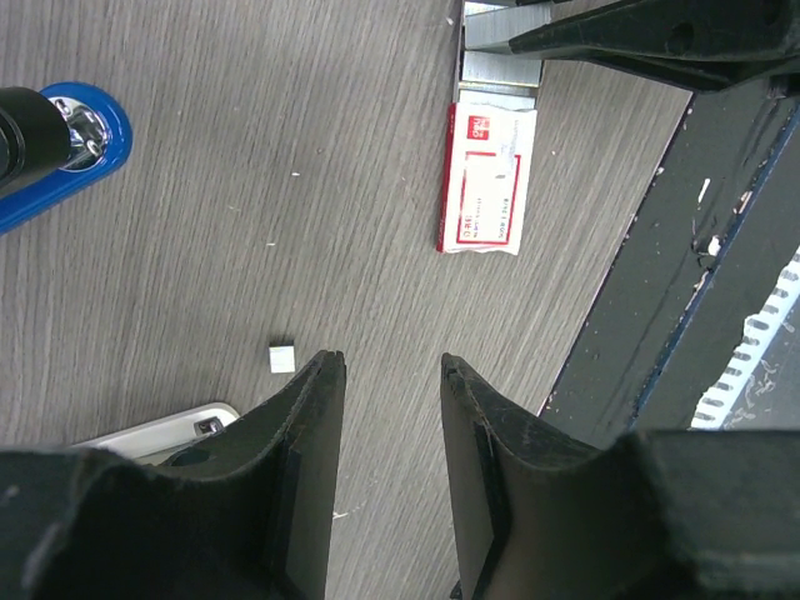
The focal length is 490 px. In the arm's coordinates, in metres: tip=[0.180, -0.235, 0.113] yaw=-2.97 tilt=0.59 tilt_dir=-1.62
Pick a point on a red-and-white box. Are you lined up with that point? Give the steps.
Red-and-white box: pixel (490, 138)
Going straight down, the gripper lands at: (362, 278)
Offset right in the image ≈ 0.057 m
Offset up in the image ≈ 0.067 m
Image right, in the arm's axes = (cos(yaw), sin(yaw)) = (cos(-2.97), sin(-2.97)) = (-0.985, -0.171)
Image up, in the arm's axes = (-sin(yaw), cos(yaw)) = (0.171, -0.985)
Move = offset right × image right + offset up × image up = 0.057 × (-0.985, -0.171) + 0.067 × (0.171, -0.985) = (-0.045, -0.076) m
Target = tip + move = (0.180, -0.235) + (-0.045, -0.076) = (0.135, -0.311) m
Distance to move = √((-0.045)² + (-0.076)²) = 0.088 m
Lined up (within 0.02 m)? 0.088 ≥ 0.02, so no
